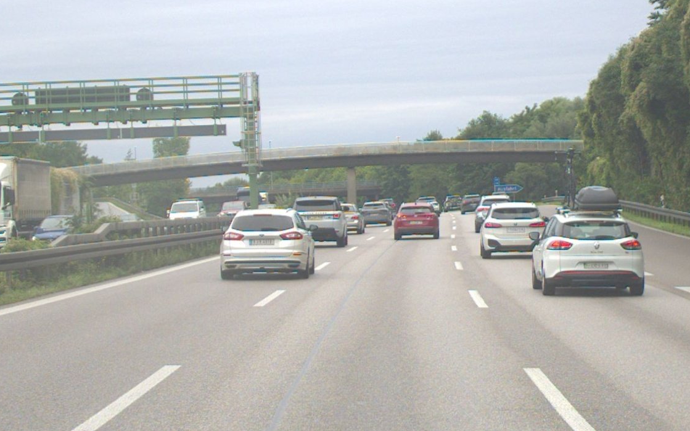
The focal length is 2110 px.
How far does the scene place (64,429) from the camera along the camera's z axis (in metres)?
14.4

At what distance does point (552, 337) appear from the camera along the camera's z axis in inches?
955

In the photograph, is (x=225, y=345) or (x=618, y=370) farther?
(x=225, y=345)

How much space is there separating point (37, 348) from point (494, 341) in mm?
5058

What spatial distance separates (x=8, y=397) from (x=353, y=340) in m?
7.35

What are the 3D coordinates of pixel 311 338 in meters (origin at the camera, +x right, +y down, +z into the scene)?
(-0.38, 1.38, 24.02)

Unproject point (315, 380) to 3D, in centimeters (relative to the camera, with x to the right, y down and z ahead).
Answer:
(-26, 144, 1859)

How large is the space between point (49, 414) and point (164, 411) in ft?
2.89

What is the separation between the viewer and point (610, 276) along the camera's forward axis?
3397 centimetres

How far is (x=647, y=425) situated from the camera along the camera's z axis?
14.9 metres

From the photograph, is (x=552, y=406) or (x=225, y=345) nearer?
(x=552, y=406)

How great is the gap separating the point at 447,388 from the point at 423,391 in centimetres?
38

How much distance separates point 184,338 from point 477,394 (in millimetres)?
7162

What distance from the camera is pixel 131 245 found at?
47628 mm

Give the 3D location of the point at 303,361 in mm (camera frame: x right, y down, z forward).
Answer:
(-412, 1419, 20742)

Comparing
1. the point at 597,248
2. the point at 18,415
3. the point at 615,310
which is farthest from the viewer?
the point at 597,248

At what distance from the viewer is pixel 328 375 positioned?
62.5 feet

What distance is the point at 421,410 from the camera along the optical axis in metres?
15.9

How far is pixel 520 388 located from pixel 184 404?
3133 mm

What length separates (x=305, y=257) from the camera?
138 feet

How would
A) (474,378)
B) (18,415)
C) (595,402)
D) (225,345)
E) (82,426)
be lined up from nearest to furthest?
(82,426) → (18,415) → (595,402) → (474,378) → (225,345)

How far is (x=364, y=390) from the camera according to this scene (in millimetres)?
17616

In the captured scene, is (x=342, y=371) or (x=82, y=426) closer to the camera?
(x=82, y=426)
